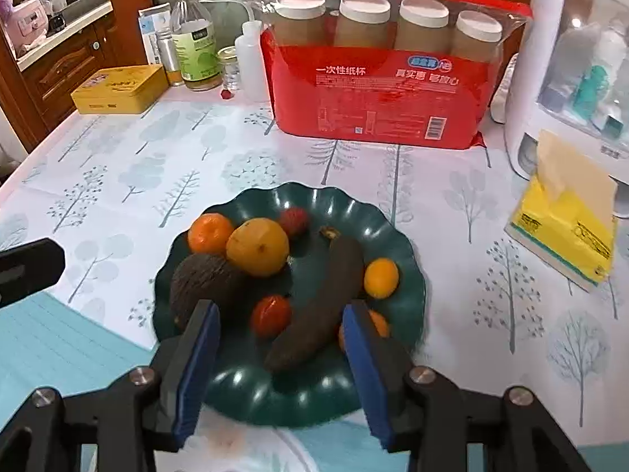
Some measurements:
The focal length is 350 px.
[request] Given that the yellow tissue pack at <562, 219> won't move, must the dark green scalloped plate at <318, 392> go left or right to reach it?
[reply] right
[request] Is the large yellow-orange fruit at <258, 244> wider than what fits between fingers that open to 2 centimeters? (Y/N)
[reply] Y
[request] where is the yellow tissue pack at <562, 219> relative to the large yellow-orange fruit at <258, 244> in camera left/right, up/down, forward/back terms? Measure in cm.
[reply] right: 31.0; up: 2.2; back: 2.3
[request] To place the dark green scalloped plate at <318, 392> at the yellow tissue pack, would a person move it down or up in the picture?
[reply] up
